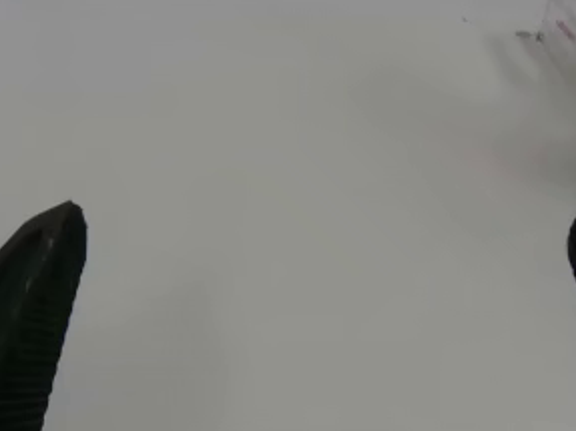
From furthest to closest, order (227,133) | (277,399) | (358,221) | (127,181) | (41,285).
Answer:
(227,133) > (127,181) > (358,221) > (277,399) > (41,285)

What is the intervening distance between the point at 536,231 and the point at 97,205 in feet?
0.773

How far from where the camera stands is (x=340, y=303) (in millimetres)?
302

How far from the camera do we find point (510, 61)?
1.575ft

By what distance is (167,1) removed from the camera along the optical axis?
0.569m

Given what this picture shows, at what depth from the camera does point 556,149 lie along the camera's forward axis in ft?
1.303

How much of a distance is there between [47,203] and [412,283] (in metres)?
0.203

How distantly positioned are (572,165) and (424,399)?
0.196 metres

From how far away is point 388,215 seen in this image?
13.77 inches

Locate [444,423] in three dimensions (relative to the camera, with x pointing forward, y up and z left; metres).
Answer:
(0.253, -0.082, -0.062)

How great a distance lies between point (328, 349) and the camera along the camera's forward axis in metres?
0.281

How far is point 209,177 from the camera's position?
1.232 ft

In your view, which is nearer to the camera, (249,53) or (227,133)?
(227,133)

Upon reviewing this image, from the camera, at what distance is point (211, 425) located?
0.251 m

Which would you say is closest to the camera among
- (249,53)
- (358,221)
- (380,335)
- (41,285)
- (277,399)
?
(41,285)

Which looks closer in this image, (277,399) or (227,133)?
(277,399)

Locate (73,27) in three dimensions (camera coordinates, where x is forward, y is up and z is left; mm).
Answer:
(532, 154, 176)

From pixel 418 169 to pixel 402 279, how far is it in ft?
0.301

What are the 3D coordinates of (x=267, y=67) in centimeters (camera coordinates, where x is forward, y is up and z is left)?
(47.6, 10.7, 1.5)

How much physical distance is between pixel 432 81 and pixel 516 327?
221 mm

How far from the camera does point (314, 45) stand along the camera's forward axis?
1.651 feet

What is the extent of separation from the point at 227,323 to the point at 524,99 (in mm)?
269
